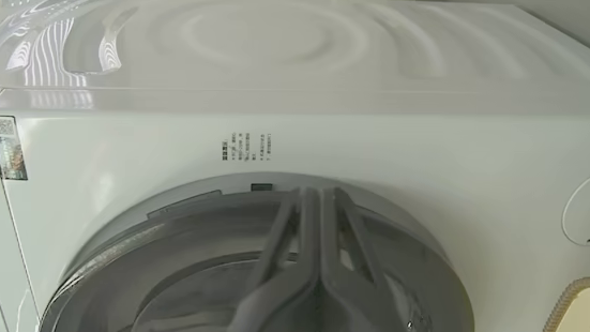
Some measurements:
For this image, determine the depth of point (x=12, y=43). Approximately 0.576 metres.
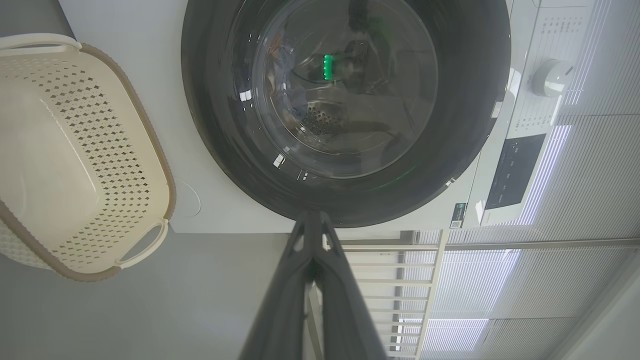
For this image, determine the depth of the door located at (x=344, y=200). Approximately 0.457 metres.
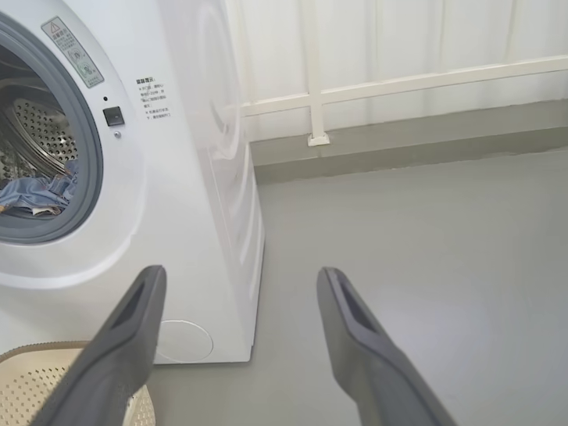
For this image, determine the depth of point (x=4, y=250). Approximately 0.553 metres.
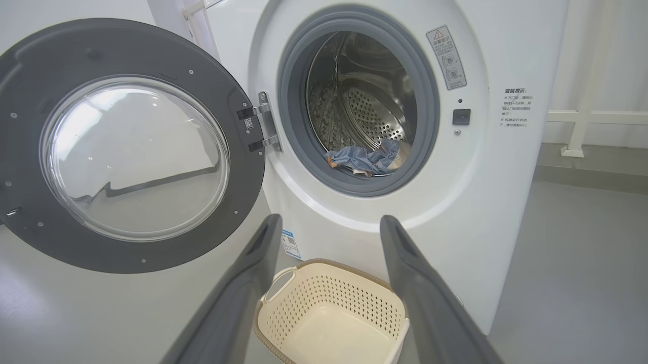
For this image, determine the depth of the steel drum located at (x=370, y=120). Approximately 0.803 metres.
